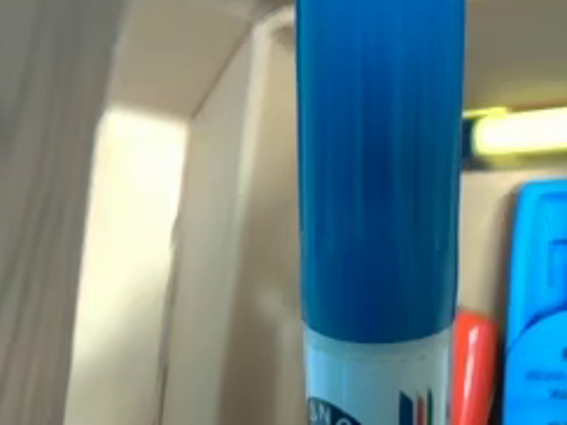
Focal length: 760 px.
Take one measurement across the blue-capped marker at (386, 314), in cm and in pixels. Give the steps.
True size ≈ 1.4 cm
Edge pixels: (304, 314), (453, 314)
Apparent size = 453 − 304 = 149 px
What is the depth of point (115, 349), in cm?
33.5
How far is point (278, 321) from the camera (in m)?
0.23
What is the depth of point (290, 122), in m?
0.23
